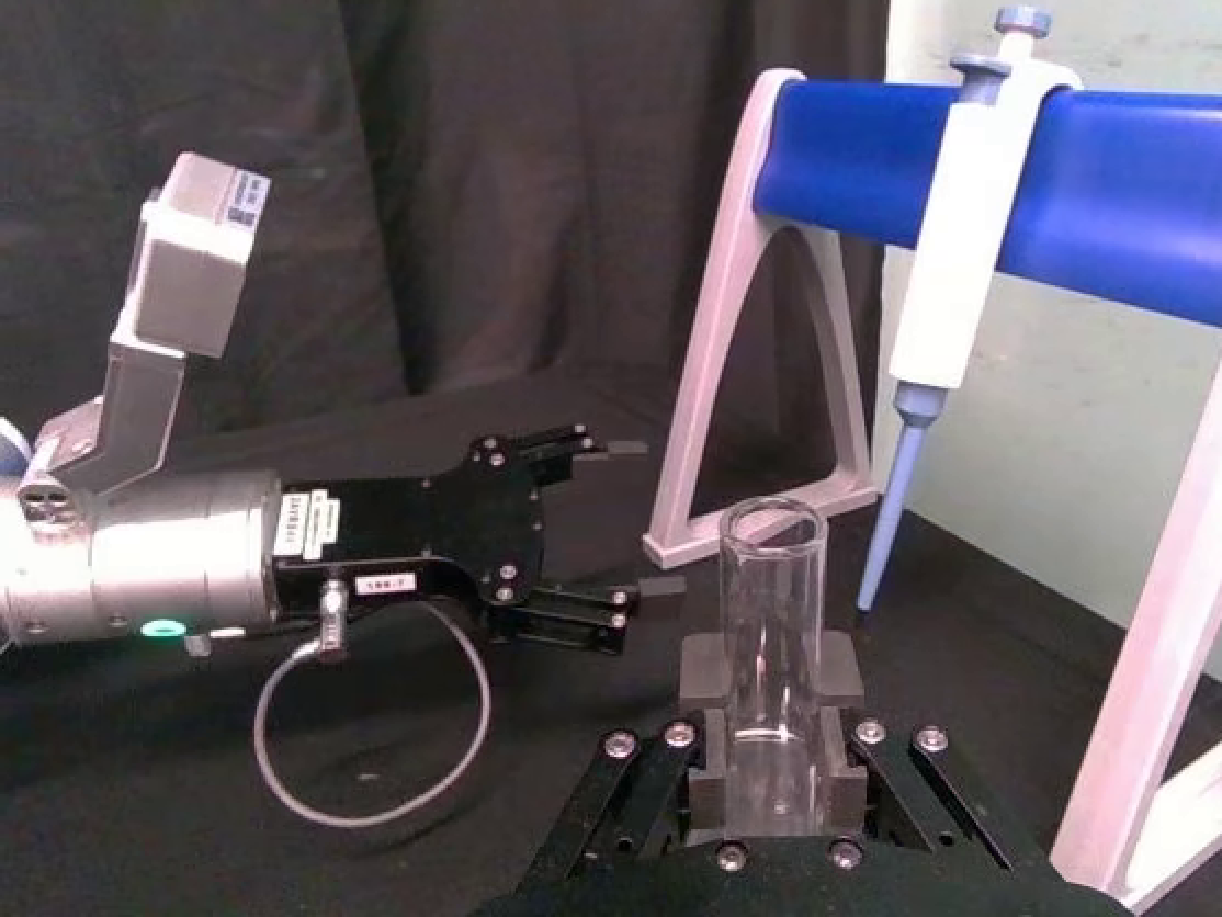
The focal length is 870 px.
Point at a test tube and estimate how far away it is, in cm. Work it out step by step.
Pixel: (773, 534)
Opposite edges: (729, 666), (817, 666)
Size in the image = 817 - 729 = 88 px
True size ≈ 1.5 cm
Distance from the camera = focal length * true size / size in the image = 870 * 1.5 / 88 = 14.8 cm
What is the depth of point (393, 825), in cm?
34.2
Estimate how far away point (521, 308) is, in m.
0.797
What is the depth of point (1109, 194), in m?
0.293
